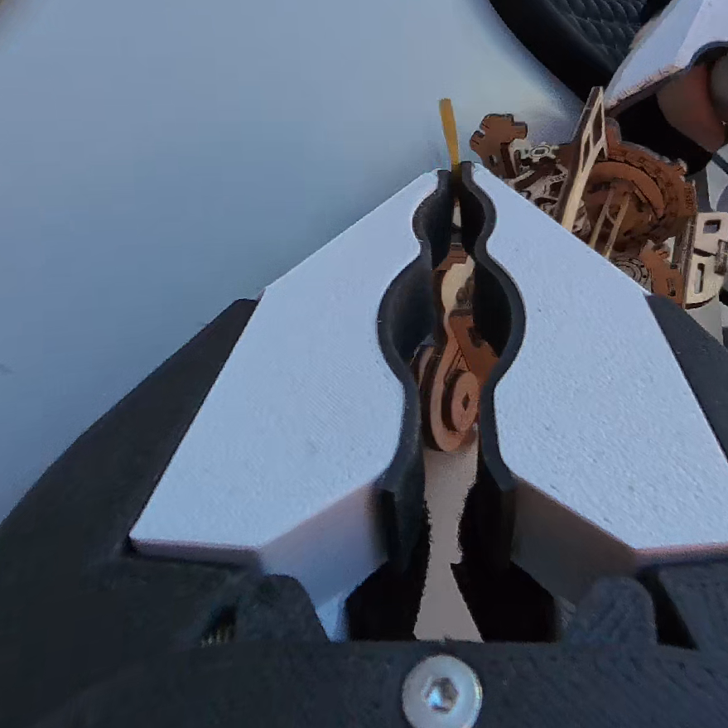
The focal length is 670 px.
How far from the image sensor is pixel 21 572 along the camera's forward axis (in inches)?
2.88

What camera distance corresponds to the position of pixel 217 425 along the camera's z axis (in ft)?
0.273

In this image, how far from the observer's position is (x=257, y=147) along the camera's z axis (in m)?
0.188

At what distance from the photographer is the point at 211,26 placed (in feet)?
0.618

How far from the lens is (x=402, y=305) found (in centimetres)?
9.9

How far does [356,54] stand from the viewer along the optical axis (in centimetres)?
22.0

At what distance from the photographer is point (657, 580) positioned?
0.210 ft

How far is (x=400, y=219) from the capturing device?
111 millimetres

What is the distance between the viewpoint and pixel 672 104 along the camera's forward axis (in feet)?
0.876
